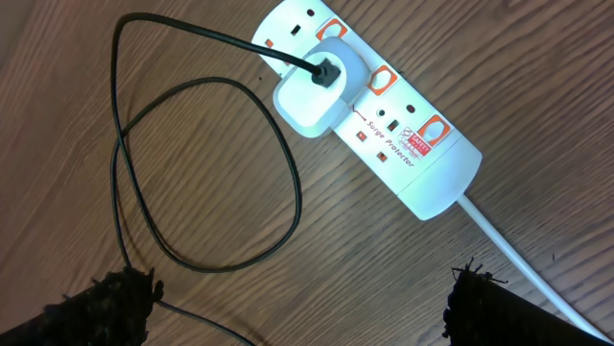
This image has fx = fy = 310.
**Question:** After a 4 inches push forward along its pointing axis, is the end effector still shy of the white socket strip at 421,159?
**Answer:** yes

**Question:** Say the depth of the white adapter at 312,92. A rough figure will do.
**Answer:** 9 inches

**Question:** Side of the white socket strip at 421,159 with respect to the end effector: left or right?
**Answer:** right

